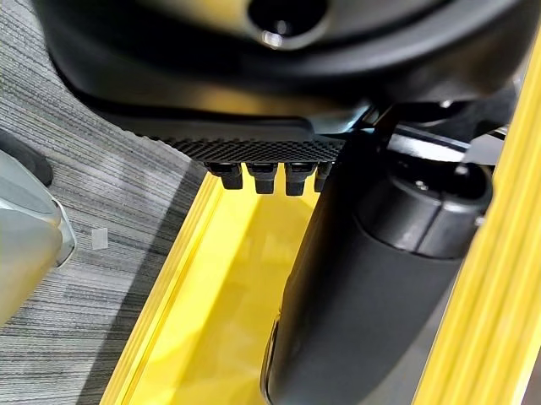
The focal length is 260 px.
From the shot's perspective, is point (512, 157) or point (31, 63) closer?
point (512, 157)

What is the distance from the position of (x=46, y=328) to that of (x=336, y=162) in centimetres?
63.4

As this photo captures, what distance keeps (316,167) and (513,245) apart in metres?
0.150

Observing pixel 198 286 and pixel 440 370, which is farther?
pixel 198 286

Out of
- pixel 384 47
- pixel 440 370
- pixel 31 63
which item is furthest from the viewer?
pixel 31 63

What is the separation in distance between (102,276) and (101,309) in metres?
0.070

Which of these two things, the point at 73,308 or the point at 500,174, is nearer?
the point at 500,174

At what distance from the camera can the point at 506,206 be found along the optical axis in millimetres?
186

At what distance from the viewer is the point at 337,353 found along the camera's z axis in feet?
0.260

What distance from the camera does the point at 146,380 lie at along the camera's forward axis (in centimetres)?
40.7

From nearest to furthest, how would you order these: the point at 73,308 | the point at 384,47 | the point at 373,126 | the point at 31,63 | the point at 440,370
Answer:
the point at 384,47 → the point at 373,126 → the point at 440,370 → the point at 31,63 → the point at 73,308

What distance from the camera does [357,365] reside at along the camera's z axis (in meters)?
0.081

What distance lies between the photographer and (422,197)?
5.2 centimetres

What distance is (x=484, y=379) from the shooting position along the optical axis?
162 mm

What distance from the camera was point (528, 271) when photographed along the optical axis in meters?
0.168

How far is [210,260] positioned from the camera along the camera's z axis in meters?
0.432

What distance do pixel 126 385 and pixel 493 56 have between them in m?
0.519

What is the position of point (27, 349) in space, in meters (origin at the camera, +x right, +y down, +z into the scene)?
(-0.455, 0.243, 0.450)

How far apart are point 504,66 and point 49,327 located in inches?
26.38

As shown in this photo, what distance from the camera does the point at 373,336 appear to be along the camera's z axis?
0.242 ft

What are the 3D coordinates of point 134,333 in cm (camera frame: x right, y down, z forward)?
(-23.3, 19.0, 40.8)

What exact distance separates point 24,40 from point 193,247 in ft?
1.345

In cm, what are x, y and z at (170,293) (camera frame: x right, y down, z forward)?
(-17.4, 12.4, 40.0)
